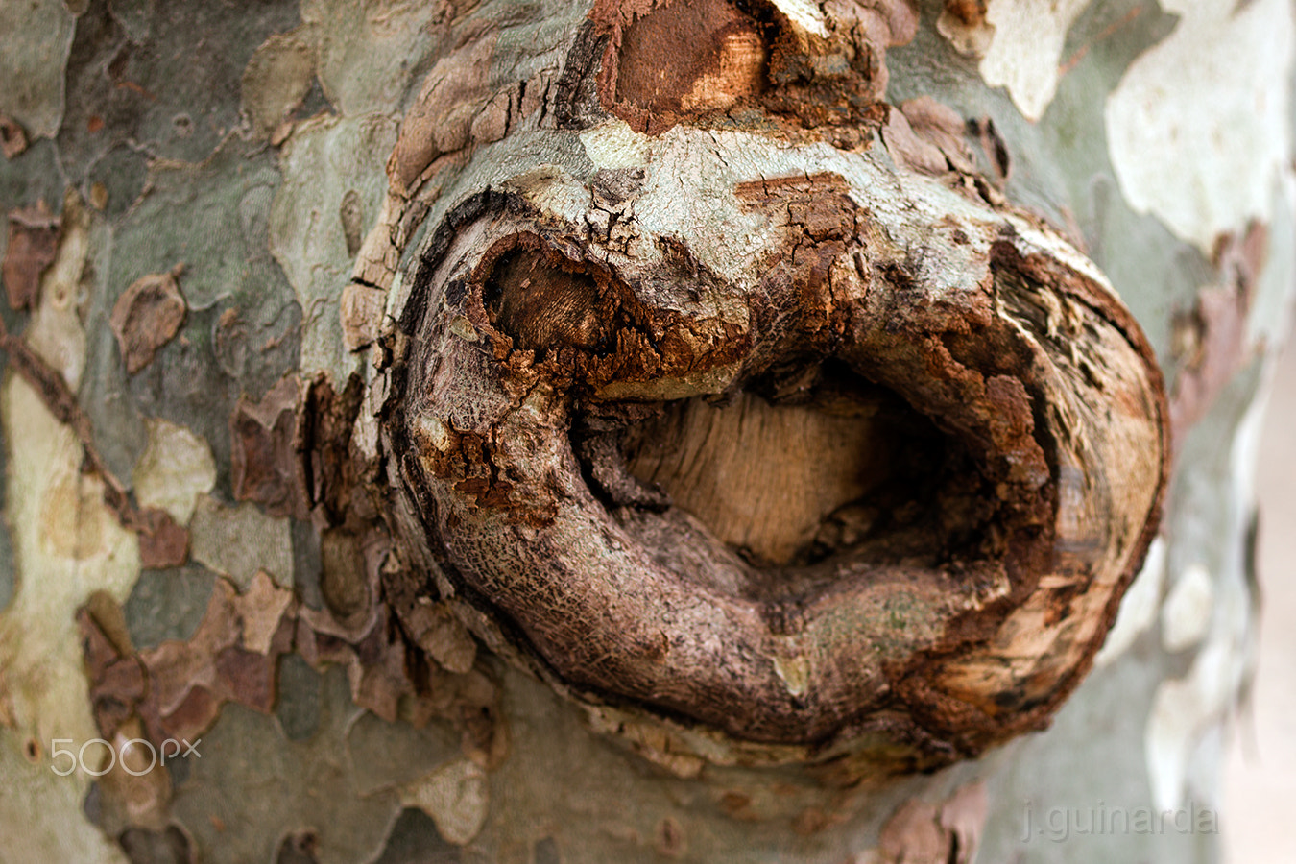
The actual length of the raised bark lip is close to 14.4 cm.
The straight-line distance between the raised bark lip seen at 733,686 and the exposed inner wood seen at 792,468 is 5.5 cm.
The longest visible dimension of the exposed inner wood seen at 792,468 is 7.0 cm.
